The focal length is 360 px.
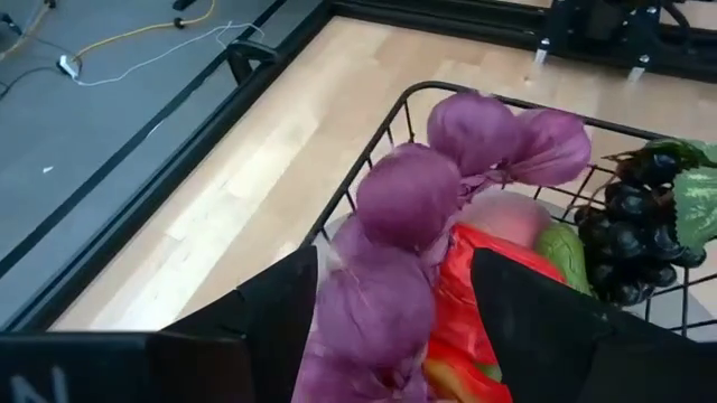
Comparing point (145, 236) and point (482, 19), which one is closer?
point (145, 236)

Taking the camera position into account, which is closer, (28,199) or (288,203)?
(288,203)

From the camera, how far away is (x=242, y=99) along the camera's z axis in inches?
18.40

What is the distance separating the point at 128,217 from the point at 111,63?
2.450 meters

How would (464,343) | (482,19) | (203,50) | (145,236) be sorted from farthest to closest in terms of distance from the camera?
(203,50)
(482,19)
(145,236)
(464,343)

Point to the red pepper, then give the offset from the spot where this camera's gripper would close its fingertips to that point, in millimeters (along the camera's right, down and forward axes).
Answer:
(457, 302), offset (33, 25, 54)

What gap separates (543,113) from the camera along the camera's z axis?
191mm

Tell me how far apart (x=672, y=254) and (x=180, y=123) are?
2.007m

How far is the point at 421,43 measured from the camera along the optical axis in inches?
20.78

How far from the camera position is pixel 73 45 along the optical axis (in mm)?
2335

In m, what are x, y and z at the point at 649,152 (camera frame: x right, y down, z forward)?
(0.158, -0.029, 0.197)

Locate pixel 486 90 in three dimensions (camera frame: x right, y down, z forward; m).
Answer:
(0.156, -0.144, 0.452)

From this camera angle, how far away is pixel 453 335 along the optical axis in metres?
0.160

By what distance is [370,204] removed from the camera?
0.145 meters

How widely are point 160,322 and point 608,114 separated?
0.505 metres

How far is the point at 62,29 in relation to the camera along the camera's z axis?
245.3 cm

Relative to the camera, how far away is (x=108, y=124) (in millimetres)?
1824

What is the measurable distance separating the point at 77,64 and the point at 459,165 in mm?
2795

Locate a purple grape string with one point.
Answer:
(409,196)
